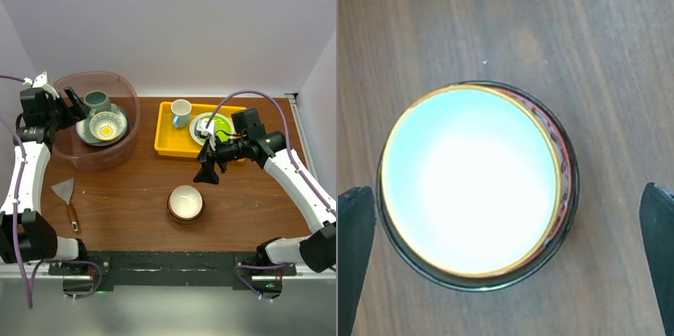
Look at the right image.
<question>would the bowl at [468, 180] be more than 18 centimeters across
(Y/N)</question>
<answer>N.</answer>
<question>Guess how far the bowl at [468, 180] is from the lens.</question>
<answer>30.1 centimeters.</answer>
